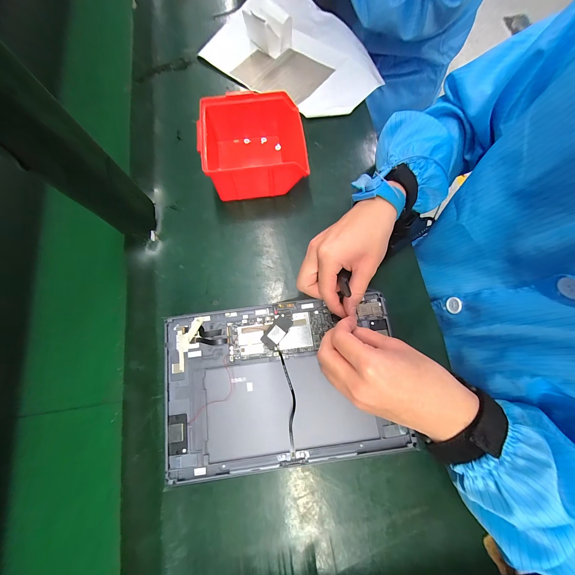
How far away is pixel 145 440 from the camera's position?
0.907 ft

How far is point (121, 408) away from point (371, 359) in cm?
29.2

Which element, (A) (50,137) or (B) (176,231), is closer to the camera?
(A) (50,137)

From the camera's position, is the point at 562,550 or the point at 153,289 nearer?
the point at 562,550

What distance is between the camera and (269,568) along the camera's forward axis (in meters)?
0.249

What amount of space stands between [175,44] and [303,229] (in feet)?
1.416

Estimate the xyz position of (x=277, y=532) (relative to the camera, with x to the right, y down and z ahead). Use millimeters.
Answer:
(-11, 256, 256)

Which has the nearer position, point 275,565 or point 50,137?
point 50,137

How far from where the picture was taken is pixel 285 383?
26.9 centimetres

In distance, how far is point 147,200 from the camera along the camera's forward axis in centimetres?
32.5

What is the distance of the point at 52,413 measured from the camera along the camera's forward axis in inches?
11.53

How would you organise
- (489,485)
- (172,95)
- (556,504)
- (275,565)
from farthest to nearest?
(172,95) → (275,565) → (489,485) → (556,504)

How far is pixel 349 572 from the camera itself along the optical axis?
25.0cm

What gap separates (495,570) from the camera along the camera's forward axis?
0.248 metres

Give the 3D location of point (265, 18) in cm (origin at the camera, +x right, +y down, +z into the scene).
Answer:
(-3.5, -42.9, 39.1)

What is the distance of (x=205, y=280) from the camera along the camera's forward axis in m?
0.325

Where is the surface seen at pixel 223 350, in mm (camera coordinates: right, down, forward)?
(-72, 71, 277)

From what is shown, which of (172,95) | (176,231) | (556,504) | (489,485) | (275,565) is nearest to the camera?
(556,504)

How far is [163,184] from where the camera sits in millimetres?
364

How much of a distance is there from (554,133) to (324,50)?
0.406m

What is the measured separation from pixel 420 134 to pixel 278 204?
0.625 ft

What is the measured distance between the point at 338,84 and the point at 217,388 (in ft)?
1.705

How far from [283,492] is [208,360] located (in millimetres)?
163
